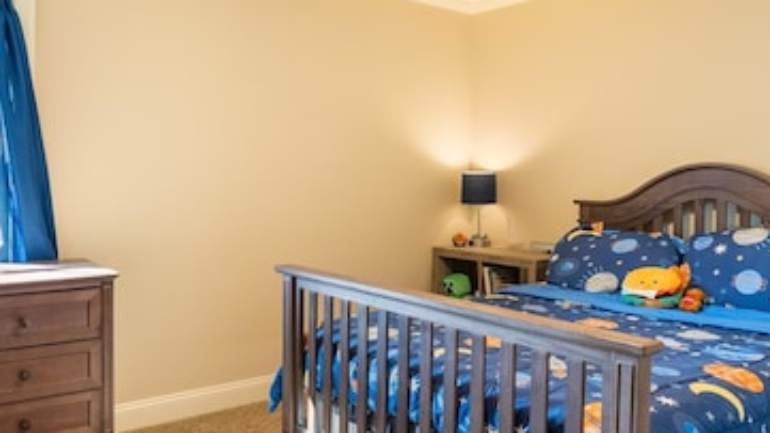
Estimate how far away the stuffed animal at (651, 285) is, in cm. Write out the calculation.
Opposite edges: (620, 285), (689, 285)
Real size ≈ 30.5 cm
Size in the image = 689 - 620 = 69 px
Focal length ≈ 690 px
Depth = focal length · real size / size in the image = 690 · 30.5 / 69 = 305.0 cm
